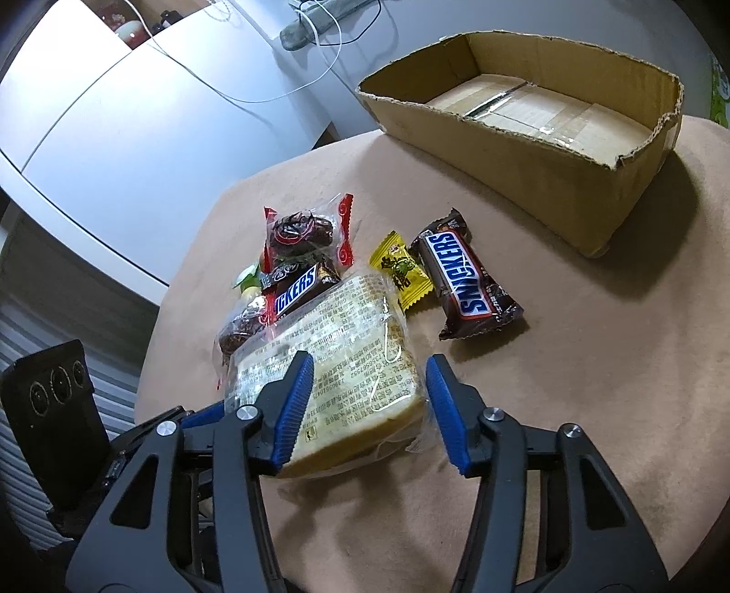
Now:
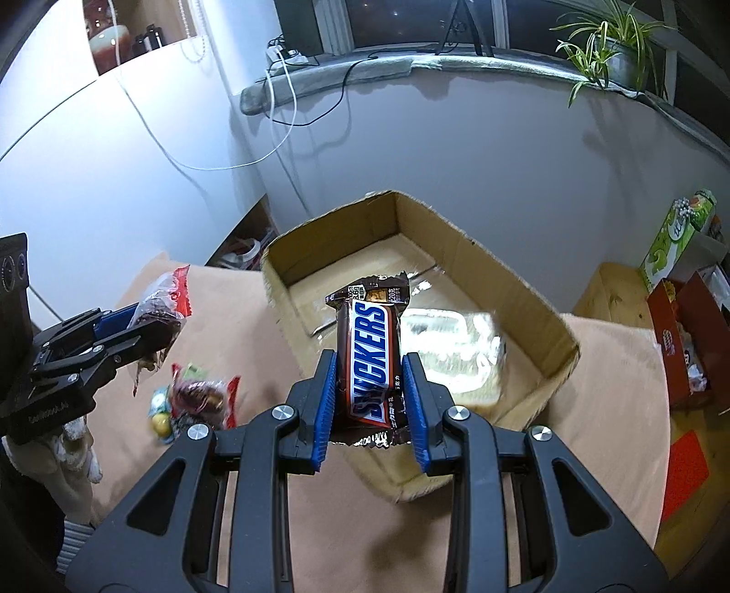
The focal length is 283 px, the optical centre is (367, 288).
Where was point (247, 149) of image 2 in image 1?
[301, 81]
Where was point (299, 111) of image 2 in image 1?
[343, 31]
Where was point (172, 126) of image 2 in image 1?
[221, 71]
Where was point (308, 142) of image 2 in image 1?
[360, 59]
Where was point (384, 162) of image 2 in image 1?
hidden
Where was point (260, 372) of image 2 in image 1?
[375, 196]
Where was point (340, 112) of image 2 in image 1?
[383, 21]
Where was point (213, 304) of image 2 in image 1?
[306, 174]
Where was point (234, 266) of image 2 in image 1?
hidden
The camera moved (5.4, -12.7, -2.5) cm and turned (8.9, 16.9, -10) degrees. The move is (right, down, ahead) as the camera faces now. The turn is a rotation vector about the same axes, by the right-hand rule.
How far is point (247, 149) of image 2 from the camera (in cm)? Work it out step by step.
In image 1: (301, 81)
Lens distortion: too large to triangulate
Depth ~ 64.9 cm
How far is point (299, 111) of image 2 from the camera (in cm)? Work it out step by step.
In image 1: (343, 31)
Lens distortion: too large to triangulate
Depth ~ 53.5 cm
